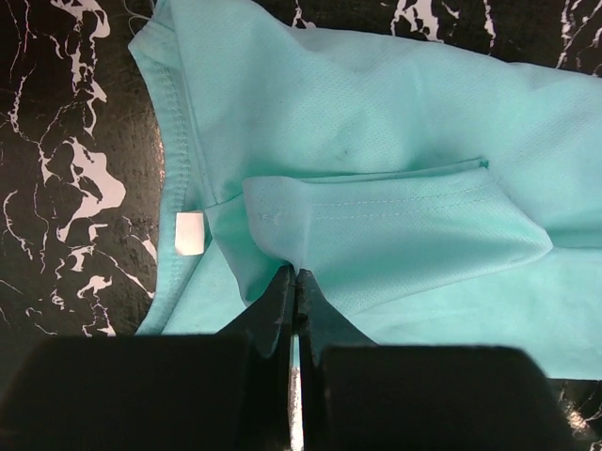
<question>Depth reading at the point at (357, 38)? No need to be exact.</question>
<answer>17 centimetres</answer>
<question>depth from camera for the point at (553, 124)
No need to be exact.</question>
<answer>20 centimetres</answer>
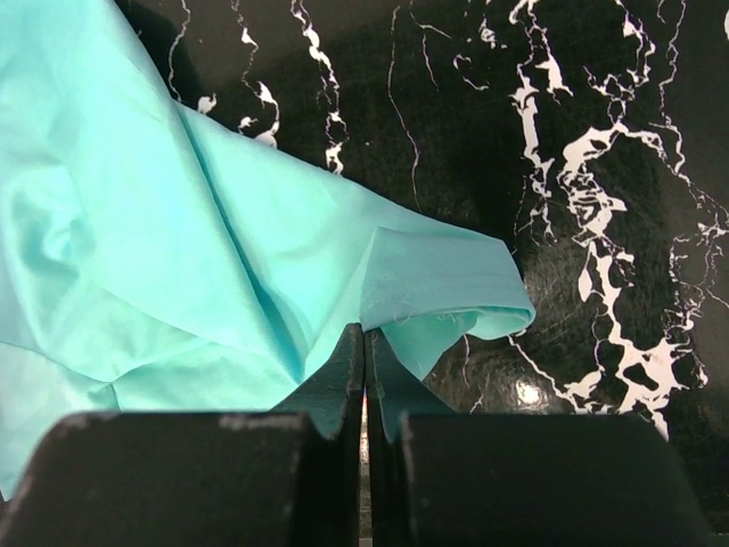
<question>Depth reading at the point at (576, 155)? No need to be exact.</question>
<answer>22 centimetres</answer>
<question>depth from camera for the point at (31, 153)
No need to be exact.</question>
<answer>28 centimetres</answer>
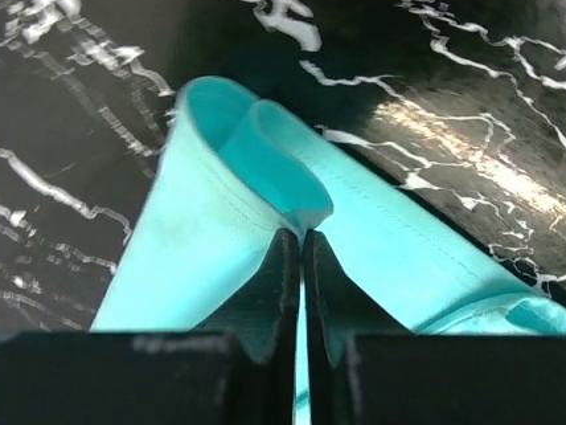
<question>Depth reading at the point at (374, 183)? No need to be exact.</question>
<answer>19 centimetres</answer>
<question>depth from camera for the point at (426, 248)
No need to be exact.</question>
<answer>20 centimetres</answer>
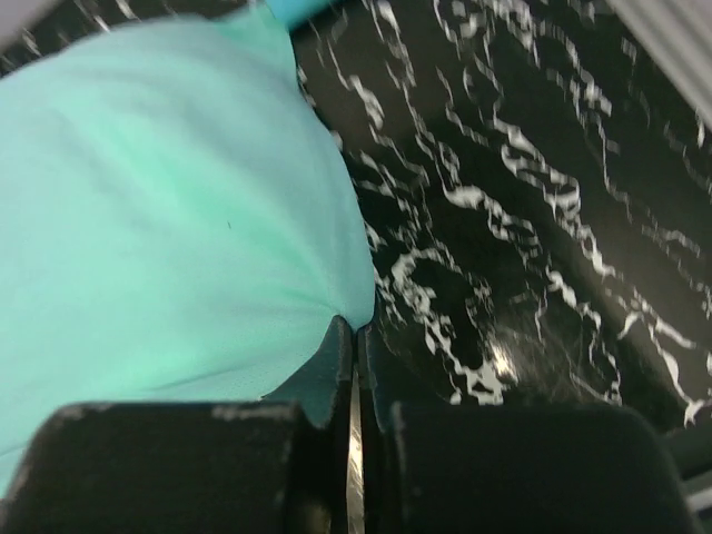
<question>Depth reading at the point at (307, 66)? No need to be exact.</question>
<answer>42 centimetres</answer>
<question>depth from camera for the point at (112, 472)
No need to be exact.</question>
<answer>3 centimetres</answer>
